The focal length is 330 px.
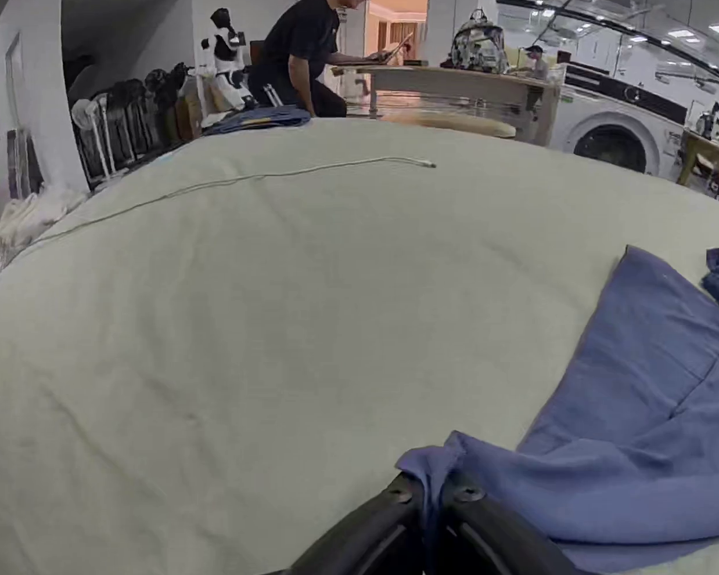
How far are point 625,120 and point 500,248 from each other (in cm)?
129.2

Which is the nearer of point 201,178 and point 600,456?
point 600,456

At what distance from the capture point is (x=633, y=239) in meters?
0.350

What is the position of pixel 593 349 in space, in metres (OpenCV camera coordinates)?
(0.180, 0.045, 0.209)

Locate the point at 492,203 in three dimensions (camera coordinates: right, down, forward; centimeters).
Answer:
(17.3, -11.7, 41.2)

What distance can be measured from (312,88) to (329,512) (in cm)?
171.3

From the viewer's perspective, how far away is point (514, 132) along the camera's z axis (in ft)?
4.741

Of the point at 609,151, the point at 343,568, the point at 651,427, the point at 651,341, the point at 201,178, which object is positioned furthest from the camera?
the point at 609,151

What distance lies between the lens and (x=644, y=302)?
0.242 m

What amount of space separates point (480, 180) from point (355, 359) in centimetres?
38.7

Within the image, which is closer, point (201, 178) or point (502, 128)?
point (201, 178)

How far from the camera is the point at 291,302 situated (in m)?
0.268

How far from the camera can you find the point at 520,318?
24.2 centimetres

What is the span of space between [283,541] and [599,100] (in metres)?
1.565

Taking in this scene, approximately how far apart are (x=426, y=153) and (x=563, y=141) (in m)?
0.975

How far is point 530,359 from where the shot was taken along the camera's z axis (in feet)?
0.689

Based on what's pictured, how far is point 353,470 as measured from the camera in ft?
0.528

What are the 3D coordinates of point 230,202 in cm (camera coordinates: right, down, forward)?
(-17.8, -11.8, 43.1)

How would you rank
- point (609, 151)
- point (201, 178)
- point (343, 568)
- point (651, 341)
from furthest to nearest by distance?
point (609, 151), point (201, 178), point (651, 341), point (343, 568)

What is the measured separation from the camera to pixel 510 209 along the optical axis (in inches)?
15.62

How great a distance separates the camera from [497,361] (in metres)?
0.211

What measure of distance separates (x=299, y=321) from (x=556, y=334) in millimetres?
202

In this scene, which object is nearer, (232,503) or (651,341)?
(232,503)
